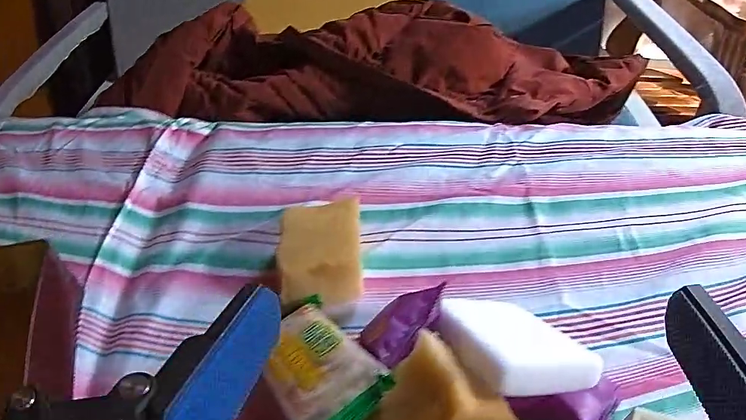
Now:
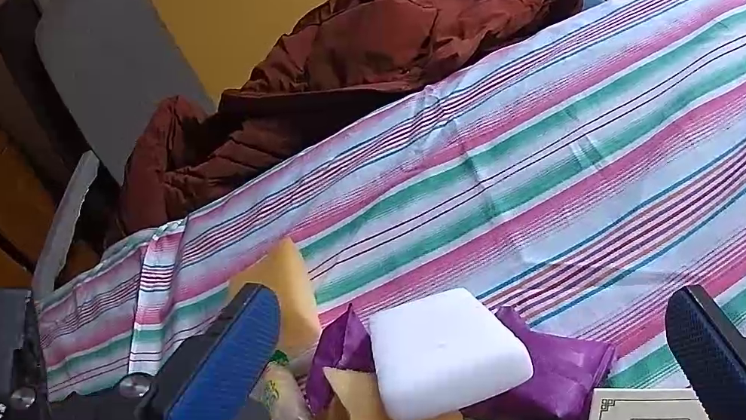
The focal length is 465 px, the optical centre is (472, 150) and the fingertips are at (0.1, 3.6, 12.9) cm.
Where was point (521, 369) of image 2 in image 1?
[589, 377]
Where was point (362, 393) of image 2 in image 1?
[446, 357]
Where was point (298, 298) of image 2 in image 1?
[363, 257]
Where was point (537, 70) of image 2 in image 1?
[601, 157]
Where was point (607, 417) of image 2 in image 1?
out of view
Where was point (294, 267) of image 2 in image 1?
[356, 225]
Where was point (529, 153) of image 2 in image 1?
[582, 220]
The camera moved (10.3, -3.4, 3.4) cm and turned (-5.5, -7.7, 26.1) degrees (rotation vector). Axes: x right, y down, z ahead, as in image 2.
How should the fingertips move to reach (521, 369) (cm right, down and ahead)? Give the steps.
Match in image 1: (589, 377)
Lens distortion: too large to triangulate
Depth by eye ~ 15.7 cm
Right of the camera ~ 1.8 cm
Down from the camera ~ 8.0 cm
Offset = (right, down, depth) - fingertips = (1.8, 8.0, 15.7) - (0.1, 3.6, 12.9) = (1.7, 4.4, 2.8) cm
Would closing now pinch that exact spot? no
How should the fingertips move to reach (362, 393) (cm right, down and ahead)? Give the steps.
Match in image 1: (446, 357)
Lens distortion: too large to triangulate
Depth by eye ~ 16.3 cm
Right of the camera ~ -4.4 cm
Down from the camera ~ 9.7 cm
Offset = (right, down, depth) - fingertips = (-4.4, 9.7, 16.3) - (0.1, 3.6, 12.9) = (-4.5, 6.1, 3.4) cm
Would closing now pinch that exact spot? no
